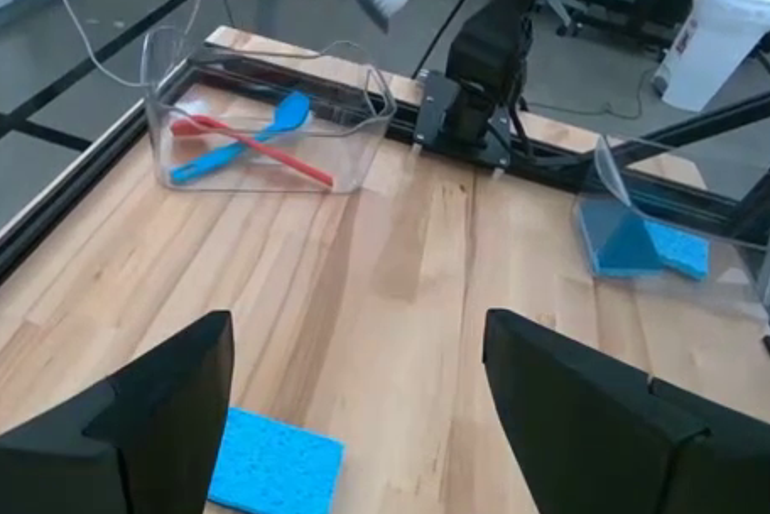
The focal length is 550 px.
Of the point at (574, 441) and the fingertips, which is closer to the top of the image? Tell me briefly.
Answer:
The fingertips are nearer the top of the image than the point at (574, 441).
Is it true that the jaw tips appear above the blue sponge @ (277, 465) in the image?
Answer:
Yes.
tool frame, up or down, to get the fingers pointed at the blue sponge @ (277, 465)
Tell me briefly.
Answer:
Shift down.
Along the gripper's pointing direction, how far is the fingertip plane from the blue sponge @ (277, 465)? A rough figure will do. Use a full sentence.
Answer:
The forward distance from the fingertips along the approach axis to the blue sponge @ (277, 465) is 20 cm.
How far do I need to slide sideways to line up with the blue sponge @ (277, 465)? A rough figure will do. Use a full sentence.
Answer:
In the left-right direction, the blue sponge @ (277, 465) is displaced from the claw by 3 cm left.
